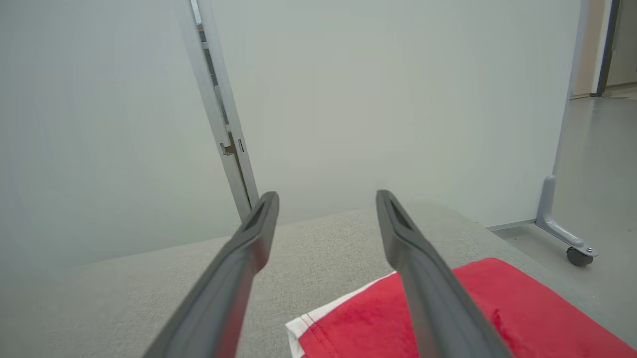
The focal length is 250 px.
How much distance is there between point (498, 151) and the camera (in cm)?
76.3

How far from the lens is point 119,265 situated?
0.432 m

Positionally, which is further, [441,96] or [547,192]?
[547,192]

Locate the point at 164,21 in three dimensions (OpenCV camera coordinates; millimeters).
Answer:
(-359, -360, 552)

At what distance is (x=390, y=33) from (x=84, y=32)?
0.724 m

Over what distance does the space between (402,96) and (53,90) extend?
89.4 centimetres

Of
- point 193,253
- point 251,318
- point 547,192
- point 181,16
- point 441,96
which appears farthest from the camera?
point 547,192

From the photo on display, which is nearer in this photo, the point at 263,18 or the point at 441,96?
the point at 263,18

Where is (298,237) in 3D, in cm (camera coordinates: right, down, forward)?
(-3.7, 10.3, 42.4)

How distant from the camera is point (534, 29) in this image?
25.05 inches

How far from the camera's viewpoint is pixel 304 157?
716mm

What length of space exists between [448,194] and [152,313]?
0.816m

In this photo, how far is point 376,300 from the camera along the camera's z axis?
0.602ft

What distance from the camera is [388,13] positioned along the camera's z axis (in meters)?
0.595

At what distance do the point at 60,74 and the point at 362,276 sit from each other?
2.695 feet

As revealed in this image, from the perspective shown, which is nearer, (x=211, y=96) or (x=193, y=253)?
(x=193, y=253)

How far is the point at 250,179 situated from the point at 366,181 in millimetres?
351

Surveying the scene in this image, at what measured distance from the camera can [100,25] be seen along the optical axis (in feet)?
1.754

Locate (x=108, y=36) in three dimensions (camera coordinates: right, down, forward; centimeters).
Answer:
(-48.9, -32.7, 54.5)

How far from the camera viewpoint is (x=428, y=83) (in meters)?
0.672

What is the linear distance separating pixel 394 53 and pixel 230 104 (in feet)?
1.468

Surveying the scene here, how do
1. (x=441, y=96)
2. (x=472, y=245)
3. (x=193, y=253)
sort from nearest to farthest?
1. (x=472, y=245)
2. (x=193, y=253)
3. (x=441, y=96)

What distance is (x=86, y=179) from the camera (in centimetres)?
66.0
